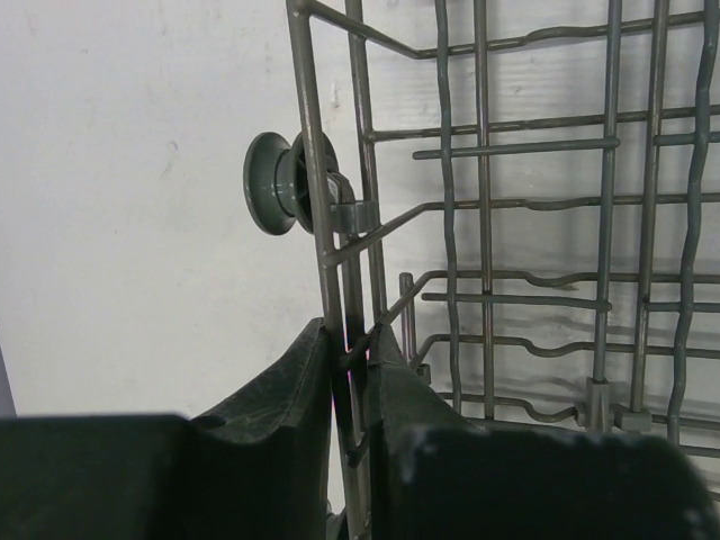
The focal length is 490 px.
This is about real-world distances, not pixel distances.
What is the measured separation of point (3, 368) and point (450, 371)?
376mm

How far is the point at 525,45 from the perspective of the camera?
0.177 meters

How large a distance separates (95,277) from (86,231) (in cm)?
3.0

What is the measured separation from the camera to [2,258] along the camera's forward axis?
34.5cm

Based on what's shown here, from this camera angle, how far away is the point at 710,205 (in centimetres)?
16.9

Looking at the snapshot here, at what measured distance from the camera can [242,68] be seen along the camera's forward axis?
0.746 feet

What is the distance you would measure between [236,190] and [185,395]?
5.60 inches

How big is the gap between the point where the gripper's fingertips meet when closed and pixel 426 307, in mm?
80

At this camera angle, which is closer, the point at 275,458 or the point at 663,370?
the point at 275,458

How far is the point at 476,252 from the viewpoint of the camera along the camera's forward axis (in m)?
0.205

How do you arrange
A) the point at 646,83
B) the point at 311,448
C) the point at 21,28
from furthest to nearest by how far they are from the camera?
the point at 21,28 → the point at 646,83 → the point at 311,448

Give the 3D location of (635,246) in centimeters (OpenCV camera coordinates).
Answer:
(10.4, -0.9, 18.1)

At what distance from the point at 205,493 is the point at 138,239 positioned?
27.7 cm

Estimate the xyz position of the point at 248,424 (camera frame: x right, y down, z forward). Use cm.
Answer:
(-1.7, 2.3, 7.2)

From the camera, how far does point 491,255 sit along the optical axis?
202mm

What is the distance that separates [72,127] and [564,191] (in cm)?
26.9

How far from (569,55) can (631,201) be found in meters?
0.058

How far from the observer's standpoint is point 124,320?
311mm

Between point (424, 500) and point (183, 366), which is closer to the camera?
point (424, 500)

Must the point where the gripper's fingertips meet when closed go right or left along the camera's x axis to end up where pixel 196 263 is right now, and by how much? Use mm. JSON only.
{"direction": "left", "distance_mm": 89}

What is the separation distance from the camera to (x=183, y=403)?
0.310m

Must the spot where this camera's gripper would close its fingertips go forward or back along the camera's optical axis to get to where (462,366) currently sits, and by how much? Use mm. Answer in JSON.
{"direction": "forward", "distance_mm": 74}

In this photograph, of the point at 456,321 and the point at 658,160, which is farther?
the point at 456,321

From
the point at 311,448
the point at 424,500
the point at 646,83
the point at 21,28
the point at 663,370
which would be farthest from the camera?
the point at 21,28

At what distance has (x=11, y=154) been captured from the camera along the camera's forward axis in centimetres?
31.2

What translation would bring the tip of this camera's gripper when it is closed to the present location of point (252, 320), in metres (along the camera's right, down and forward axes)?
(-0.056, 0.009, 0.118)

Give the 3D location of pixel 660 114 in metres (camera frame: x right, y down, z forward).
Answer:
(0.104, -0.054, 0.165)
